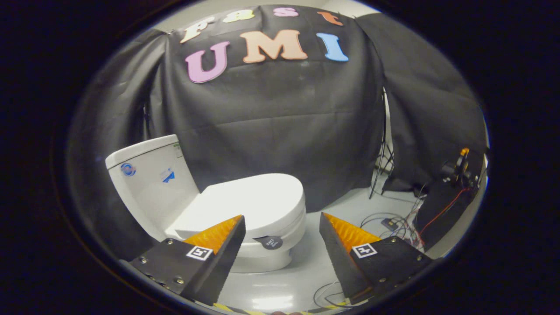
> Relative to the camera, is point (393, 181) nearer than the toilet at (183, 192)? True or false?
False.
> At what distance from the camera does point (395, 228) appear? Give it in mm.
The depth is 598 mm.
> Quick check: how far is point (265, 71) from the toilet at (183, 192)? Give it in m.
It's about 0.78 m.
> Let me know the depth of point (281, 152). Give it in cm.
I'd estimate 78 cm.
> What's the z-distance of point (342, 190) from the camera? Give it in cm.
Approximately 97 cm.
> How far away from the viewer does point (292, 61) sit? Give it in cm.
Depth: 60 cm.
